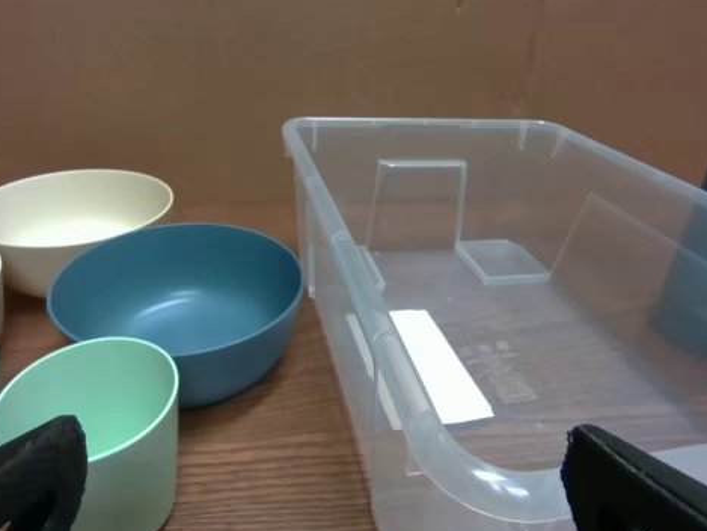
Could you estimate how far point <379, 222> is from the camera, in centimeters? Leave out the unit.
50.1
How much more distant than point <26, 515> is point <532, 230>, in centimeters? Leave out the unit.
44.4
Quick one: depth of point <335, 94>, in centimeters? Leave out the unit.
57.0
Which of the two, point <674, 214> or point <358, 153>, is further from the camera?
point <358, 153>
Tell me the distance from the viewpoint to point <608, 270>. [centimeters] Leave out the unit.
42.6
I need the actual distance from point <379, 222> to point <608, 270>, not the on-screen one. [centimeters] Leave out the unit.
21.1
